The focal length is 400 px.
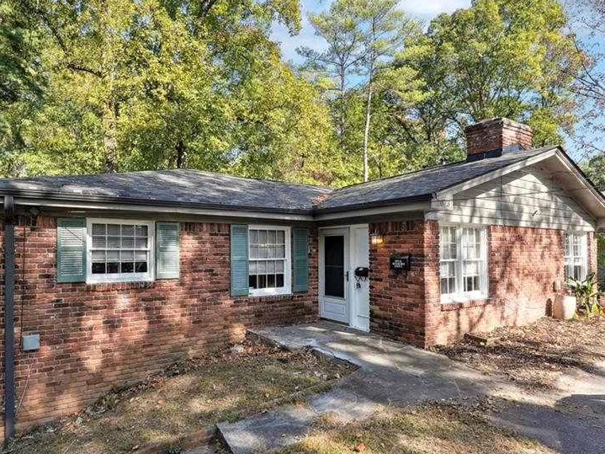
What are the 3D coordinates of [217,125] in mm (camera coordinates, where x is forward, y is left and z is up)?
(16272, 3546, 4148)

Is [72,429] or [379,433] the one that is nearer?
[379,433]

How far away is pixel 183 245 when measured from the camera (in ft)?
23.4

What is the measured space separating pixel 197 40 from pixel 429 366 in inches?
625

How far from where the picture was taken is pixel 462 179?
7397 millimetres

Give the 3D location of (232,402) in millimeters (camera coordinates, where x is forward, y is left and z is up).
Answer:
(5125, 938, -2331)

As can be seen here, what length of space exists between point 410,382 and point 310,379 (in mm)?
1410

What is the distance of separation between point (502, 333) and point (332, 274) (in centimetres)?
374

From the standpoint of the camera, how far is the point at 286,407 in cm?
486

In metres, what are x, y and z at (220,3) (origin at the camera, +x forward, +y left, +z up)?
(18.20, 3.77, 10.15)

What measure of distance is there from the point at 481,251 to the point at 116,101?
540 inches

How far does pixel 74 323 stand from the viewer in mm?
5907

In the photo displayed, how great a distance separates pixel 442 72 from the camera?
971 inches

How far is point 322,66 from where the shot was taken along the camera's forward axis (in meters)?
23.1

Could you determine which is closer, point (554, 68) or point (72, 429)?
point (72, 429)

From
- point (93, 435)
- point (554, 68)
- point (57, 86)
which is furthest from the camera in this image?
point (554, 68)

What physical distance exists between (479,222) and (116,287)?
23.4 ft

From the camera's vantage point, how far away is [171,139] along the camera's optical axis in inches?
626

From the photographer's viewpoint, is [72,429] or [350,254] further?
[350,254]

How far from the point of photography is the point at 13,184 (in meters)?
5.57

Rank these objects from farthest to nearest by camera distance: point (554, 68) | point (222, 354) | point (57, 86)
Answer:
point (554, 68), point (57, 86), point (222, 354)

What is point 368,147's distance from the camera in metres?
25.0

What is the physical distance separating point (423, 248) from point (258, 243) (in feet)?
10.7
